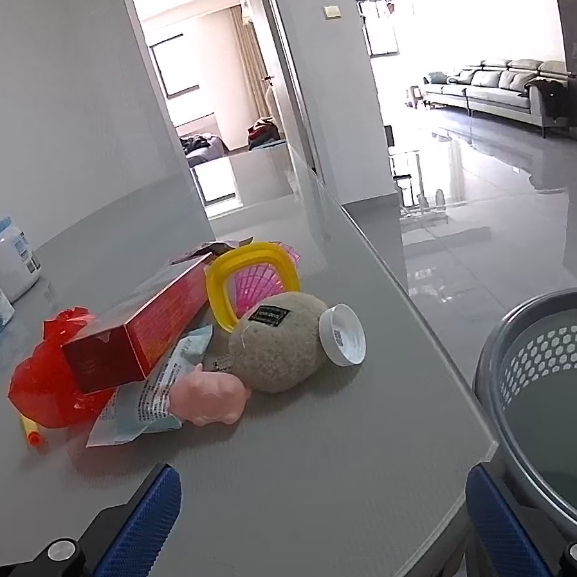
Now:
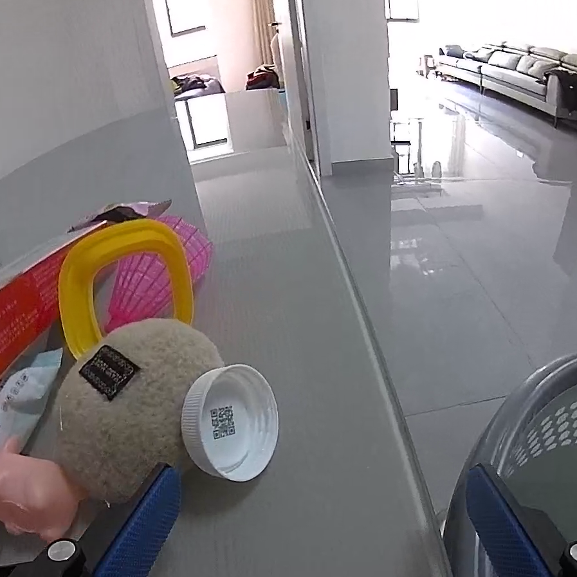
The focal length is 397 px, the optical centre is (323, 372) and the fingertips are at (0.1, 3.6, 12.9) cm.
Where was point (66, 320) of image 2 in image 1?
[213, 305]
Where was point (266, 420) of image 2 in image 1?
[358, 339]
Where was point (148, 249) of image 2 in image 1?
[261, 262]
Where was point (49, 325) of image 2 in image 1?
[196, 313]
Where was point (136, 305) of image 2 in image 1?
[257, 297]
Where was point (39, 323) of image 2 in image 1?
[192, 310]
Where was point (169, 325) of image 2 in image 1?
[295, 293]
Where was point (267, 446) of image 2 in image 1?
[361, 353]
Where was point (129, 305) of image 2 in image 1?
[253, 297]
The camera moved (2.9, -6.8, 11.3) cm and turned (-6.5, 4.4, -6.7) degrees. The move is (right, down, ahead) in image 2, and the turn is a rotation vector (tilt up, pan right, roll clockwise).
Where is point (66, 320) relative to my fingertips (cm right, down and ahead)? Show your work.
In image 1: (213, 305)
Lens distortion: too large to triangulate
Depth ≈ 15.8 cm
Right of the camera ≈ -12.2 cm
Down from the camera ≈ -2.5 cm
Offset = (right, down, depth) - fingertips = (-12.2, -2.5, 15.8) - (0.1, 3.6, 12.9) = (-12.3, -6.1, 2.9) cm
Would closing now pinch that exact spot? no
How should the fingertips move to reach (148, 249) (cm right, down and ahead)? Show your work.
In image 1: (261, 262)
Lens distortion: too large to triangulate
Depth ≈ 17.1 cm
Right of the camera ≈ -8.4 cm
Down from the camera ≈ -5.9 cm
Offset = (right, down, depth) - fingertips = (-8.4, -5.9, 17.1) - (0.1, 3.6, 12.9) = (-8.5, -9.5, 4.2) cm
Would closing now pinch that exact spot? no
